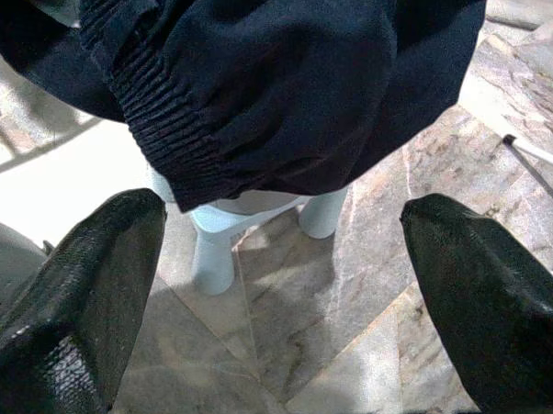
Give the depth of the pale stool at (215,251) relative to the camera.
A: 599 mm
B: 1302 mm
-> A: 599 mm
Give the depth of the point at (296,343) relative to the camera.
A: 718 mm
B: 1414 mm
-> A: 718 mm
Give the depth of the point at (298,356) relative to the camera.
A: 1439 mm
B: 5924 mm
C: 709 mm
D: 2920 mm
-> C: 709 mm
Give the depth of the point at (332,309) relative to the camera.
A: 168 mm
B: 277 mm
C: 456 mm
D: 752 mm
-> D: 752 mm
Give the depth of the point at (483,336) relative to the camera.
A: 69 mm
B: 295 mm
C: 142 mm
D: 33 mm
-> A: 69 mm
